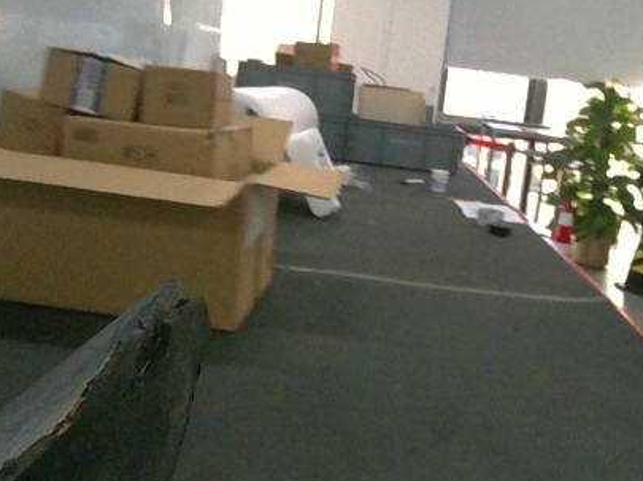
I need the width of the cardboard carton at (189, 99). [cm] 9.6 centimeters.
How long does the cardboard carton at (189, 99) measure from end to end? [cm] 14.4 centimeters.
